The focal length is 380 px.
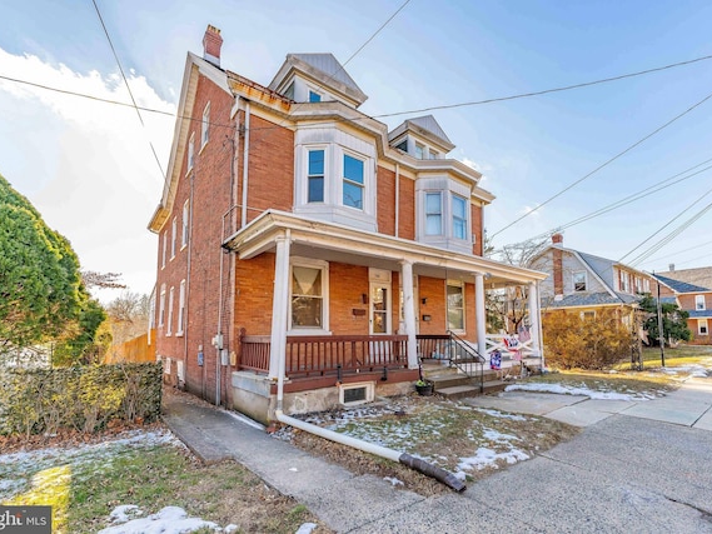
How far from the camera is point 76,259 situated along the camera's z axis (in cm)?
897

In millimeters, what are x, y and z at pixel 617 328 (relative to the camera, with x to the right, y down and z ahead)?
(10432, 2436, 14910)

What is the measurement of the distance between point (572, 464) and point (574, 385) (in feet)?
21.8

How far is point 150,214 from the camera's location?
18032mm

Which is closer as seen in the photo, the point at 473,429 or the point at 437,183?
the point at 473,429

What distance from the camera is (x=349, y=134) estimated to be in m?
9.95

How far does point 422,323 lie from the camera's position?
1240 cm

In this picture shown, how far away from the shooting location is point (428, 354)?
11.4 metres

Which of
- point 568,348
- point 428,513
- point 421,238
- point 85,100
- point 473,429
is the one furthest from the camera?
point 568,348

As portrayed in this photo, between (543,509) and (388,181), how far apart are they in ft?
32.0

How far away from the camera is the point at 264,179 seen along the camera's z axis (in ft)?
30.2

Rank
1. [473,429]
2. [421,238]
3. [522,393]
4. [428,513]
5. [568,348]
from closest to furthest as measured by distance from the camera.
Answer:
[428,513], [473,429], [522,393], [421,238], [568,348]

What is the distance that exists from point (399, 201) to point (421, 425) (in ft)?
24.7

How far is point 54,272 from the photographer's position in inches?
306

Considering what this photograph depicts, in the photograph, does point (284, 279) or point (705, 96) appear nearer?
point (284, 279)

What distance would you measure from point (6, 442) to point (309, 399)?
15.5ft

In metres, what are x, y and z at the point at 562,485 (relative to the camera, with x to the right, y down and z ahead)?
(2.23, 2.35, 4.04)

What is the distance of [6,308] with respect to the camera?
692 cm

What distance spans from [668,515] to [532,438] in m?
2.24

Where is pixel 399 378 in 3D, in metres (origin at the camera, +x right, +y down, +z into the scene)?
(1.00, 2.52, 8.61)

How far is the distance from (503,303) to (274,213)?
63.4ft

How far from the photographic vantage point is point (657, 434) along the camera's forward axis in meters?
5.89

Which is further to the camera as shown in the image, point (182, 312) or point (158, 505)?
point (182, 312)
